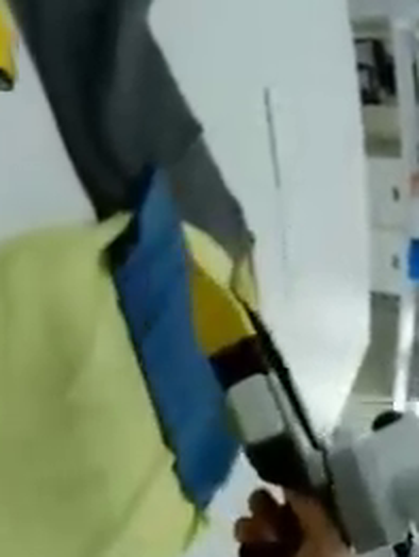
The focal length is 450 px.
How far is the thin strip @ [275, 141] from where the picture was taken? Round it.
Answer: 0.53 m.
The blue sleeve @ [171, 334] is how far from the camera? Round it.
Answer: 0.35 m.
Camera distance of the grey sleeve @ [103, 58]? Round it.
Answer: 0.26 m.
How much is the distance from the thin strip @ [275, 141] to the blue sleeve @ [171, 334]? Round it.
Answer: 0.30 m.
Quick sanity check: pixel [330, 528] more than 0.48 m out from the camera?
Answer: No.
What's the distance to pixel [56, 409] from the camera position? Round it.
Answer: 0.25 m.
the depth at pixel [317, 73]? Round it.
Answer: 0.70 m.
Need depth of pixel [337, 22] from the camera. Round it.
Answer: 0.81 m.
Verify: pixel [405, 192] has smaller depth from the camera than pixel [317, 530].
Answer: No.
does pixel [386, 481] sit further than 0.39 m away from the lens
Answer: No.
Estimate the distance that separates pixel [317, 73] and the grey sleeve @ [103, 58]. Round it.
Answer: 0.54 m.
